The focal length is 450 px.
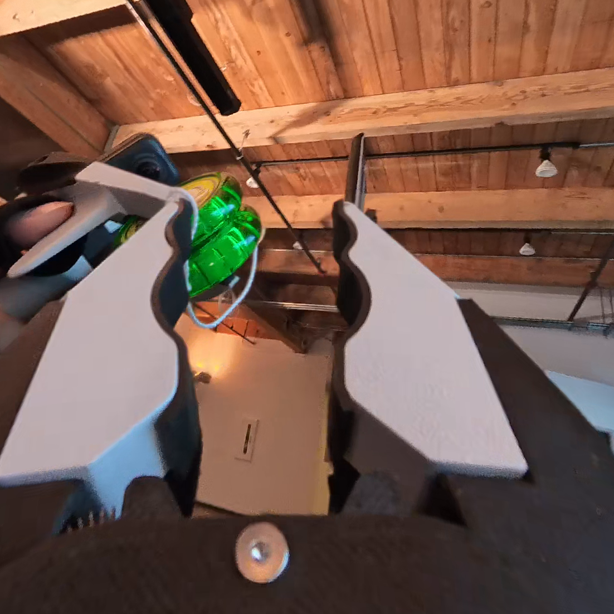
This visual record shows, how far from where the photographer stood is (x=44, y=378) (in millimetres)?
75

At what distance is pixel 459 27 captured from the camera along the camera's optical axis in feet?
7.49

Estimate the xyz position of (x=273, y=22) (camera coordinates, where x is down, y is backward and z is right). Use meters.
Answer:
(-1.656, -2.372, -0.194)

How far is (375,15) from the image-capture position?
7.437 feet

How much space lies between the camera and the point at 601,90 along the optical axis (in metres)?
2.40

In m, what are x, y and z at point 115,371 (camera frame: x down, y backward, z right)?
(0.011, -0.077, -0.033)

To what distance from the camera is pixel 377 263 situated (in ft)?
0.34

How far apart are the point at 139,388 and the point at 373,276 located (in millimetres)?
54

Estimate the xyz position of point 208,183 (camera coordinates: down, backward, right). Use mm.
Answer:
(-50, -170, -39)

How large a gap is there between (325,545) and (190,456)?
35 millimetres

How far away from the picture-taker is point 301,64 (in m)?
2.66

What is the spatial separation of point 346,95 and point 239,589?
319.6 centimetres

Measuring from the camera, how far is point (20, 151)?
2822mm

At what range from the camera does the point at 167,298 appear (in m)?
0.10

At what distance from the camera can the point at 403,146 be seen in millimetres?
3316
